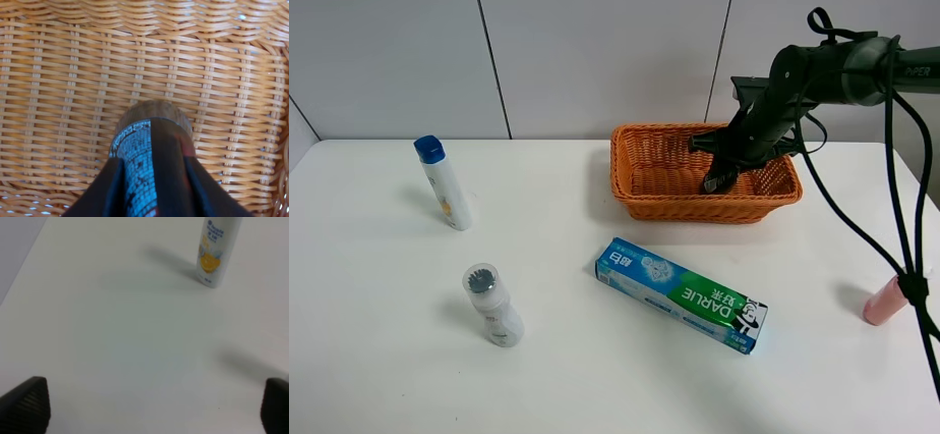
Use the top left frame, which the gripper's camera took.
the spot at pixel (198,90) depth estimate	17 centimeters.
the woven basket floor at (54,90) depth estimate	18 centimeters.
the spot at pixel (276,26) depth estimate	16 centimeters.
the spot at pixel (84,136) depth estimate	18 centimeters.
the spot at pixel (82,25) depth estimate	18 centimeters.
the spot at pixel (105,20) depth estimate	17 centimeters.
